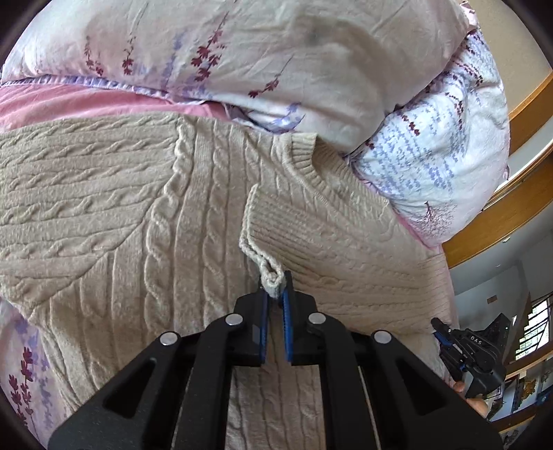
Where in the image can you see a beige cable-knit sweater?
[138, 215]

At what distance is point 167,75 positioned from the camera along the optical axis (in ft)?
0.402

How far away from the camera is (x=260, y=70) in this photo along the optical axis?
0.427ft

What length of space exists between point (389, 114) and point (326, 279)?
231 millimetres

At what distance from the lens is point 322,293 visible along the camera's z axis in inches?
5.85

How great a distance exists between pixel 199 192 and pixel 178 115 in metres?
0.077

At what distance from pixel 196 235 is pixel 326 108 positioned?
0.517 ft

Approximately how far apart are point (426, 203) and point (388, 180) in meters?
0.092

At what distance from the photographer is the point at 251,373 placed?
0.303 ft

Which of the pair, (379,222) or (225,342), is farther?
(379,222)

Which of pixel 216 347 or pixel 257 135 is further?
pixel 257 135

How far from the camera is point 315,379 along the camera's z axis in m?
0.111

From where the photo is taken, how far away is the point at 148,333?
71 millimetres

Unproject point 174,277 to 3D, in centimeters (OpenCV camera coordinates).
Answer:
(-4.8, 2.4, 9.1)

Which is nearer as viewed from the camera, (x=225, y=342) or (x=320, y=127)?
(x=225, y=342)

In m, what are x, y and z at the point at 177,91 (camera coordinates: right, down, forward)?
(-0.087, -0.119, 0.146)

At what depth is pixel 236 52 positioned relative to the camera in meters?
0.113

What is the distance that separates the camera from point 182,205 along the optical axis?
0.109 m
